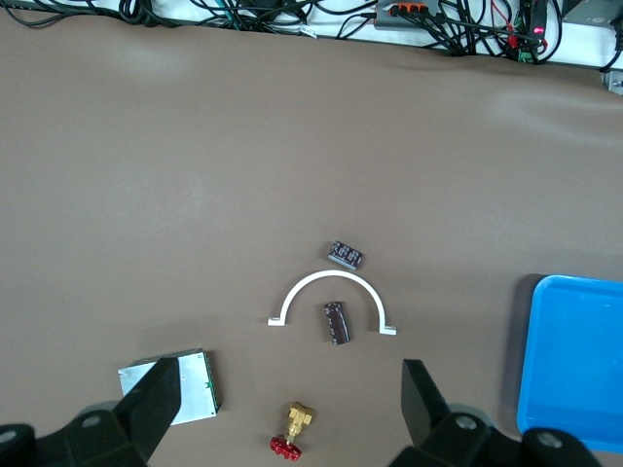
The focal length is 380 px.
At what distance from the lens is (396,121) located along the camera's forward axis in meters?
0.608

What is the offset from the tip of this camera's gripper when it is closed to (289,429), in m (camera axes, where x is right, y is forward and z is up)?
(-0.028, 0.414, -0.234)

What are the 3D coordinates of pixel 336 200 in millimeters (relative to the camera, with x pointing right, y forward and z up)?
(35, 605, 59)

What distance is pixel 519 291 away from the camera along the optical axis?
61.1cm

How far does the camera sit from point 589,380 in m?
0.609

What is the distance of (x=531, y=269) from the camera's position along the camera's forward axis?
0.611 m

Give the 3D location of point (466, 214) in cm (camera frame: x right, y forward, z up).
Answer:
(24.6, 60.9, 3.8)

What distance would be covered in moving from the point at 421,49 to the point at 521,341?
504 mm

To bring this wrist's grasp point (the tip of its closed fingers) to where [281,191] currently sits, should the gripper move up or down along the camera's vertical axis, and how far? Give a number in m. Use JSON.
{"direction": "up", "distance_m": 0.136}

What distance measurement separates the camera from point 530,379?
0.576m

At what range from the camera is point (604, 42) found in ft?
2.014

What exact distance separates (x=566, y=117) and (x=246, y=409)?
2.310 ft

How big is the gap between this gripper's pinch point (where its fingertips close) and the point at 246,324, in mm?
454

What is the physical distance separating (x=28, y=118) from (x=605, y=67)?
935mm

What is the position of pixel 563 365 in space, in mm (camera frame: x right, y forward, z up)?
(405, 609, -208)

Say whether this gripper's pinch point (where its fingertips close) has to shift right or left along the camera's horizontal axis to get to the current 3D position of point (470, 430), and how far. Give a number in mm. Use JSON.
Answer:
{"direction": "right", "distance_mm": 52}

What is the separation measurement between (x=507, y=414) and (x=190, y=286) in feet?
1.816

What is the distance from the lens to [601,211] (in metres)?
0.615

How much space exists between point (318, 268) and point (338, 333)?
0.106 m

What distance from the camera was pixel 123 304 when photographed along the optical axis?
0.595 m

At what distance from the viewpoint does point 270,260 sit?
60.3 centimetres

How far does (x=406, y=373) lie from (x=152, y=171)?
56.5 centimetres
